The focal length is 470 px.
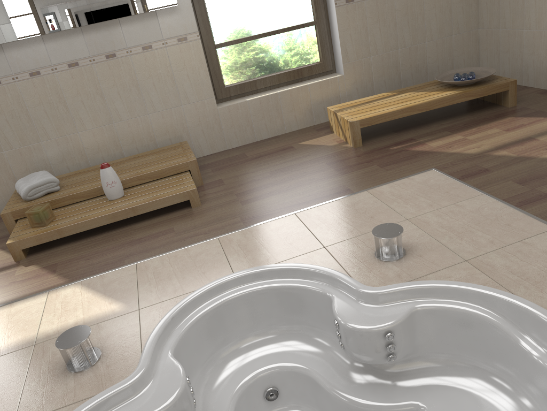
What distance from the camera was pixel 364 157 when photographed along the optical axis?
142 inches

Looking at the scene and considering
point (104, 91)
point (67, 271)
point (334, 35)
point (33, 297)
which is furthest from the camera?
point (334, 35)

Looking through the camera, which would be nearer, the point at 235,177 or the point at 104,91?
the point at 235,177

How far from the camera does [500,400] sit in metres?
1.92

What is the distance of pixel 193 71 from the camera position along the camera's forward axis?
414cm

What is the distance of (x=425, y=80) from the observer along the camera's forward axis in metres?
4.82

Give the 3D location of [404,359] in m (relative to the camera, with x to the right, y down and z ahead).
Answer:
(0.59, 0.69, 2.14)

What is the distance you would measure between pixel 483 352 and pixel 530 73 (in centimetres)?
330

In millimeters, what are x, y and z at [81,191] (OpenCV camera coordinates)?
(-1412, -100, 3494)

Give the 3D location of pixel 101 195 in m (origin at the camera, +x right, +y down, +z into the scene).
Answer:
(-1.29, -0.08, 3.54)

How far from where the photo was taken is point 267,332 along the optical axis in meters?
2.49

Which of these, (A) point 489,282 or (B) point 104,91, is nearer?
(A) point 489,282

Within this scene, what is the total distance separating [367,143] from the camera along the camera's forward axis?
386cm

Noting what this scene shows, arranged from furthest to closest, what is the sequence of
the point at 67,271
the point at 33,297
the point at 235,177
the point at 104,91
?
the point at 104,91 → the point at 235,177 → the point at 67,271 → the point at 33,297

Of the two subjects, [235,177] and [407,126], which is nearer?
[235,177]

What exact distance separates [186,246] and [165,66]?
6.31ft

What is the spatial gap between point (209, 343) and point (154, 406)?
566 millimetres

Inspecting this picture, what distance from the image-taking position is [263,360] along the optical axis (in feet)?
7.91

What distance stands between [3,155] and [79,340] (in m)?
2.60

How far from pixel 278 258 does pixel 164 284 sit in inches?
24.4

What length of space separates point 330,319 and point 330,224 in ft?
2.04

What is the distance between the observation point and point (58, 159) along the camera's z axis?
13.4 ft

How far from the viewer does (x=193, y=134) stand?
14.2ft
